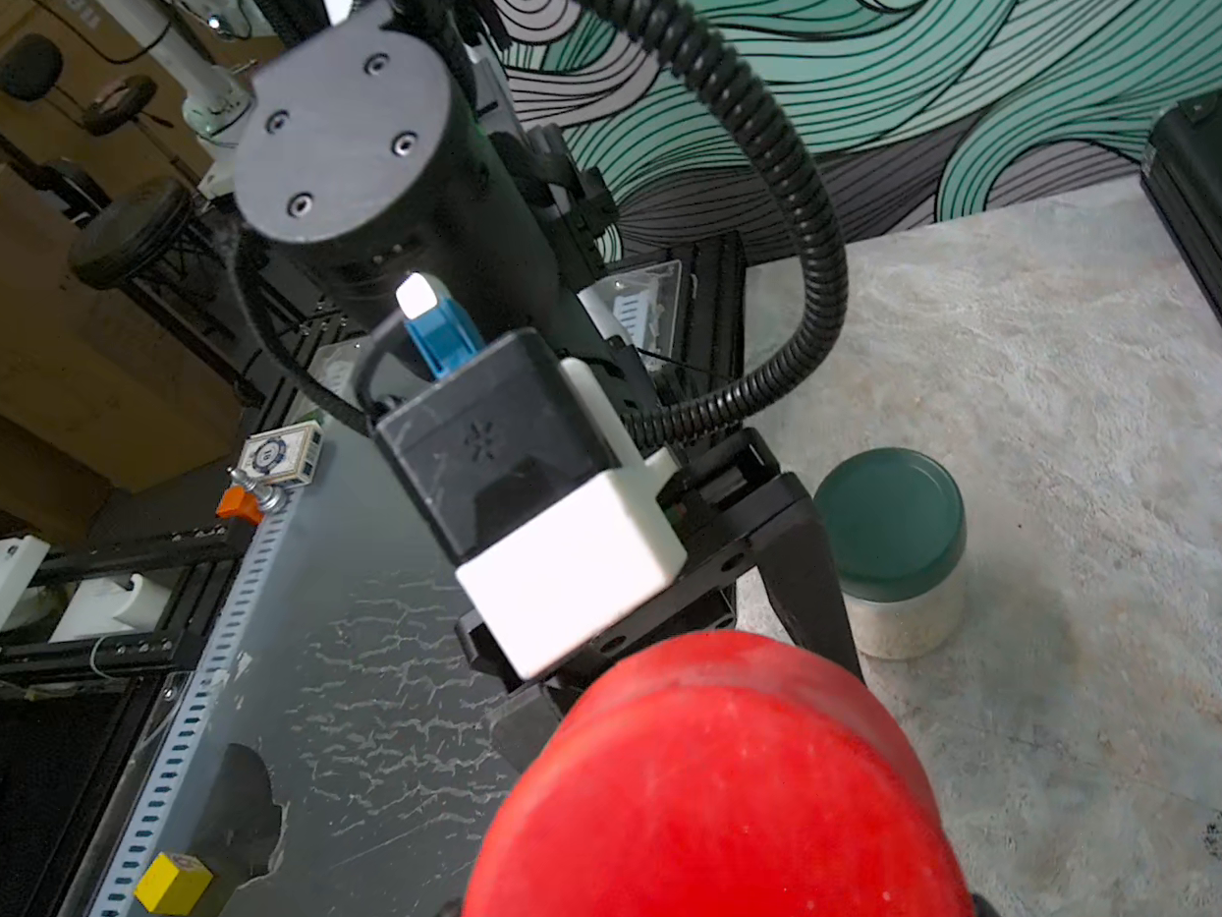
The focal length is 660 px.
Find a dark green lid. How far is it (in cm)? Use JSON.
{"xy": [886, 494], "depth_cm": 36.1}
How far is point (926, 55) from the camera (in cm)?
53.6
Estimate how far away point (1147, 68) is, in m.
0.534
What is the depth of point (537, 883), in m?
0.078
